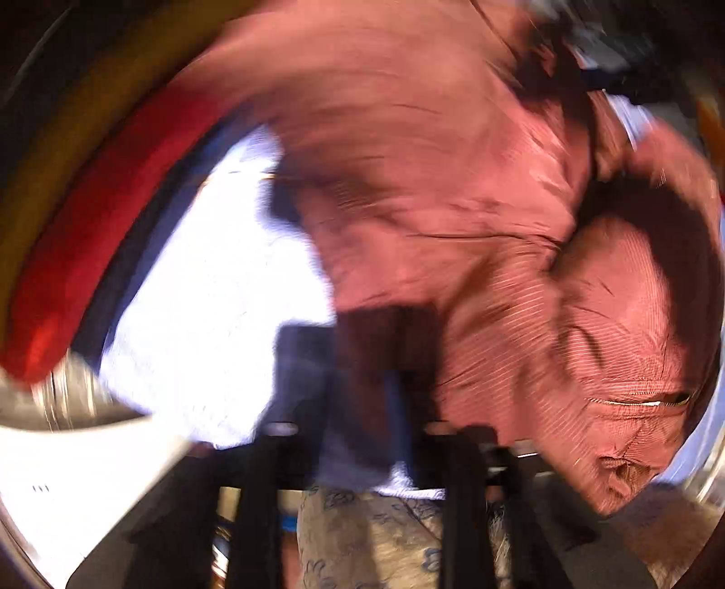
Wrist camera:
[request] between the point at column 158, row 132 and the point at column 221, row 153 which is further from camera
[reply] The point at column 221, row 153.
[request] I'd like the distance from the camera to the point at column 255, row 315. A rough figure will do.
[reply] 208 mm.
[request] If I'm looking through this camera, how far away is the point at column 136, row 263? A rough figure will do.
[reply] 224 mm.
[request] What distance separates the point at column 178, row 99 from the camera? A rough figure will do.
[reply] 135 mm.
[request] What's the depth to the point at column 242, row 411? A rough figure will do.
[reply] 200 mm.
